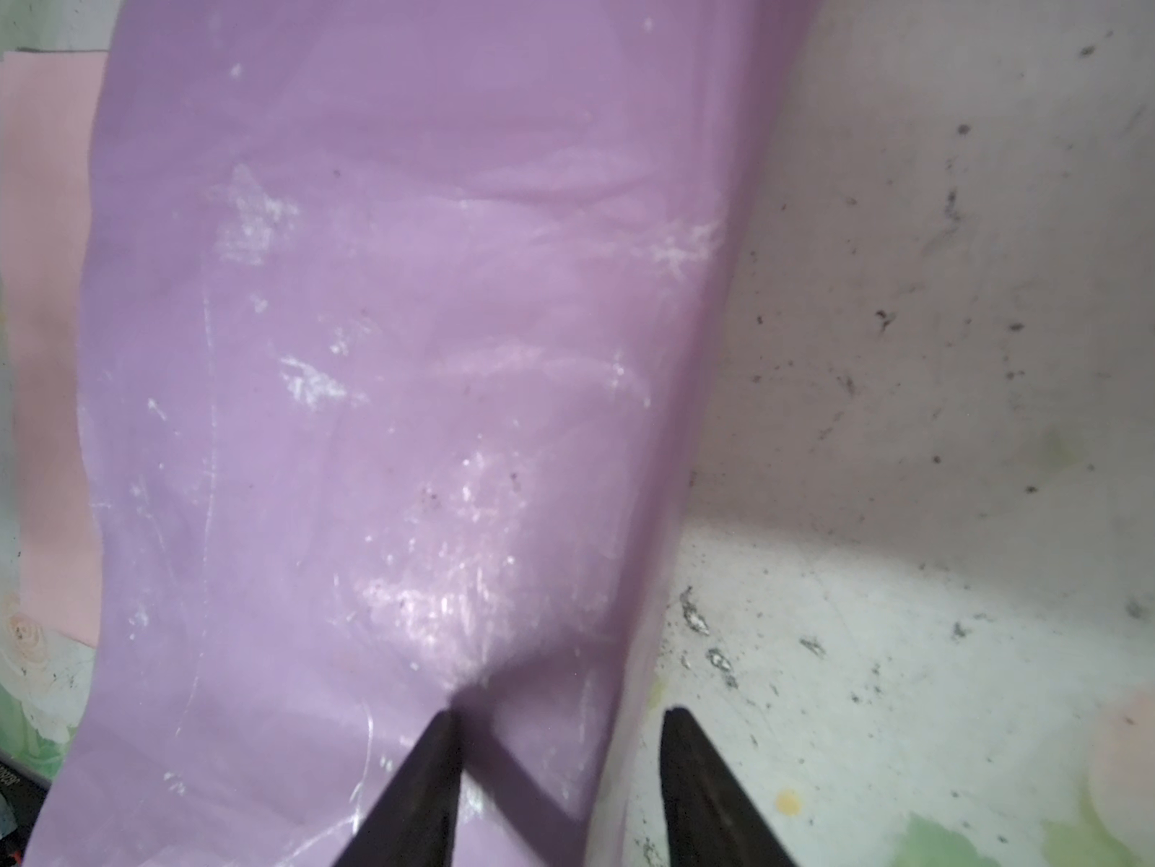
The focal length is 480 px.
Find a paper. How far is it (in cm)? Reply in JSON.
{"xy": [43, 85], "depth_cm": 21.7}
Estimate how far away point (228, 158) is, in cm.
9.6
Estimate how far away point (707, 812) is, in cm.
6.7
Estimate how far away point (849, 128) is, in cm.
11.8
